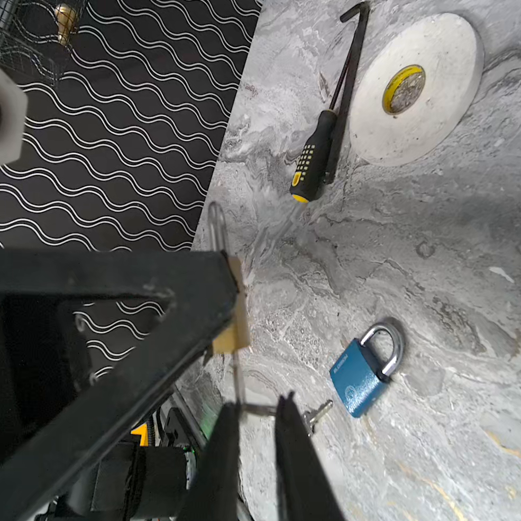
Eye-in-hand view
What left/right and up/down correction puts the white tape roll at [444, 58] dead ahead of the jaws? right by 14.4 centimetres / up by 6.8 centimetres
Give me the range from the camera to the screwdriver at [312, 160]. 35.6 centimetres
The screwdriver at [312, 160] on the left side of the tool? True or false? false
